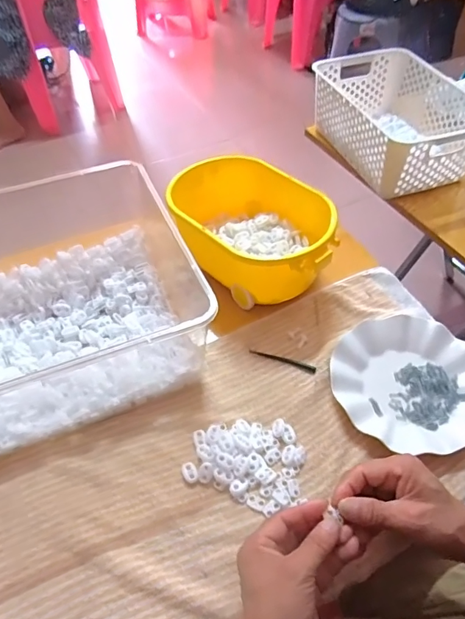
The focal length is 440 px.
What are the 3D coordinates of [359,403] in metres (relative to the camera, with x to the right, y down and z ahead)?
(0.147, 0.109, 0.497)

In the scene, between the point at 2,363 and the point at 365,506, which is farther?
the point at 2,363

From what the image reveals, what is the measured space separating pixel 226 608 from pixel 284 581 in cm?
10.1

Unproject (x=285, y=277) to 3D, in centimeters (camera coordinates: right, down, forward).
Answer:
(6.5, -3.8, 54.9)

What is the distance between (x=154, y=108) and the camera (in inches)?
79.86

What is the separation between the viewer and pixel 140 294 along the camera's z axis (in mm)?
604

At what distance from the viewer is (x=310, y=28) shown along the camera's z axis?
2245 mm

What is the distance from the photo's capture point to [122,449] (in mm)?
479

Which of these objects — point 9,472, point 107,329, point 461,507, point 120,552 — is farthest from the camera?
point 107,329

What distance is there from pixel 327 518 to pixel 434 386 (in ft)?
0.784

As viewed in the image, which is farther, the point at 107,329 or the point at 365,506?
the point at 107,329

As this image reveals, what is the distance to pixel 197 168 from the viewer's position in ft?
2.192

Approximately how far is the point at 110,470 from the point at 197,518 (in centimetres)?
10.8

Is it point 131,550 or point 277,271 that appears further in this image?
point 277,271

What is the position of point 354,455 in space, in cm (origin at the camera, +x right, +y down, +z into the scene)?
(13.2, 15.8, 45.9)

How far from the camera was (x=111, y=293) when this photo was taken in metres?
0.603

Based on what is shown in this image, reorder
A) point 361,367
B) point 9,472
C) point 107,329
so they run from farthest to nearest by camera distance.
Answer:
point 107,329 > point 361,367 > point 9,472

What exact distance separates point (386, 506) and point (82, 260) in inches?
19.36

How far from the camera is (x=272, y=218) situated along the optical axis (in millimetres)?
666

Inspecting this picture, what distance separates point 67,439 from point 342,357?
0.330 meters

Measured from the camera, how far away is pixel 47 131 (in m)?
1.996

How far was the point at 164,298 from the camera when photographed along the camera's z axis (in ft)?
1.957

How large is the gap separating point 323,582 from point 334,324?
0.316m
